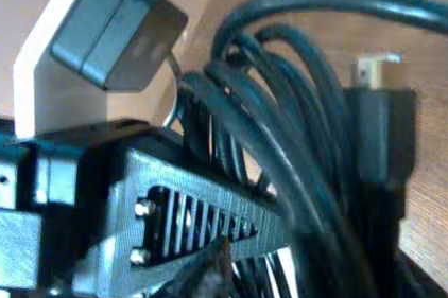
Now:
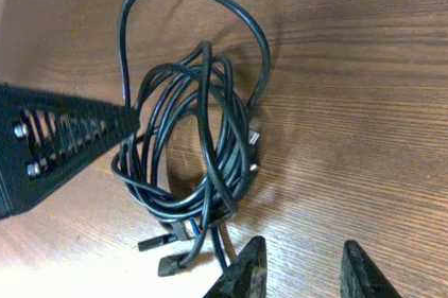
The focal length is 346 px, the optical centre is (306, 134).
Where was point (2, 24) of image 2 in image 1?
out of view
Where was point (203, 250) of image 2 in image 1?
hidden
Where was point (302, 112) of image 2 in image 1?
out of view
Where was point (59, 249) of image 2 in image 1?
hidden
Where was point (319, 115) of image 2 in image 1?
out of view
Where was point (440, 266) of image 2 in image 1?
out of view
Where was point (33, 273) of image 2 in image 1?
hidden
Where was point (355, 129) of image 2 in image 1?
out of view
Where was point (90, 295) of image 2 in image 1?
hidden
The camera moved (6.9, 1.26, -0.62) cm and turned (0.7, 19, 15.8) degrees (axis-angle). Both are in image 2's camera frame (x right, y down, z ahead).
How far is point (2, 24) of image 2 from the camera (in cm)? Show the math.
Same point in image 1: out of view, so can't triangulate
Estimated depth: about 69.6 cm
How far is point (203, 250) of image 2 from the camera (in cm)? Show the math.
Same point in image 1: hidden, so can't triangulate
Estimated depth: about 26.9 cm
